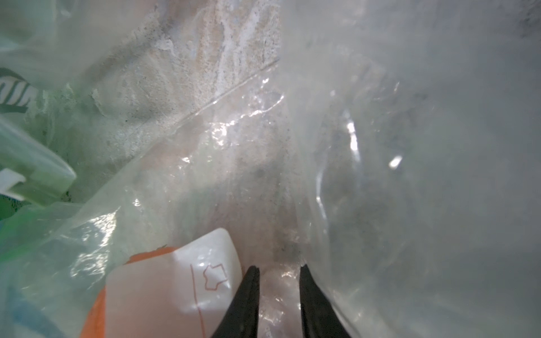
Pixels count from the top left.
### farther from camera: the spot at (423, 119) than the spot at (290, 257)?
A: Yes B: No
B: No

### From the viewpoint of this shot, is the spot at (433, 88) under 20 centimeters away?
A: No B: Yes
B: Yes

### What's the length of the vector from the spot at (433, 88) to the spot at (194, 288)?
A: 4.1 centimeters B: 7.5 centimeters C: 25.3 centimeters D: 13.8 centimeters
D: 13.8 centimeters

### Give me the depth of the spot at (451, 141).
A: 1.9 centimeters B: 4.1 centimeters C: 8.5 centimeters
C: 8.5 centimeters

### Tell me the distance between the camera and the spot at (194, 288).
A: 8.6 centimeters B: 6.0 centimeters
A: 8.6 centimeters

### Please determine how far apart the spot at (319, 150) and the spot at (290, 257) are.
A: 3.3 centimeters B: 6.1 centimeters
B: 6.1 centimeters

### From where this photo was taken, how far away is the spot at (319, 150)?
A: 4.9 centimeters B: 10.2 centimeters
B: 10.2 centimeters

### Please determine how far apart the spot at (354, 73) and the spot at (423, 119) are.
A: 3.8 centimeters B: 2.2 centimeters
A: 3.8 centimeters

